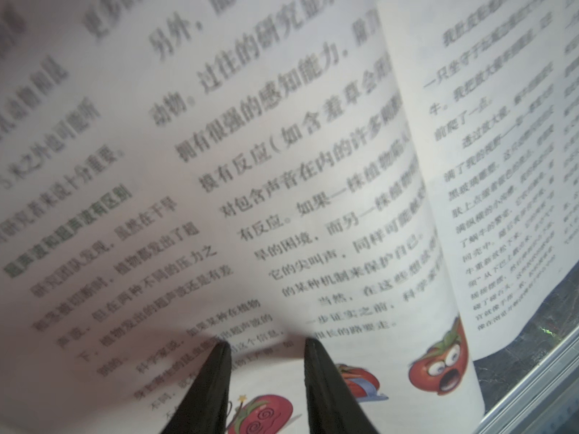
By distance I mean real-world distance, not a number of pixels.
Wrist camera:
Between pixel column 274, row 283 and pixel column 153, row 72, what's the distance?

It's about 0.063 meters.

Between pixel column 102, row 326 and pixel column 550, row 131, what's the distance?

It's about 0.179 meters.

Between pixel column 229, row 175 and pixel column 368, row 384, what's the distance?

It's about 0.102 meters.

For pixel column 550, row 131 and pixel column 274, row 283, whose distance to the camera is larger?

I'd go with pixel column 550, row 131.

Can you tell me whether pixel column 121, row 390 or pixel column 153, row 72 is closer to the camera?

Pretty sure it's pixel column 153, row 72.

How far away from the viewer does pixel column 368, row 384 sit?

About 0.107 meters from the camera.

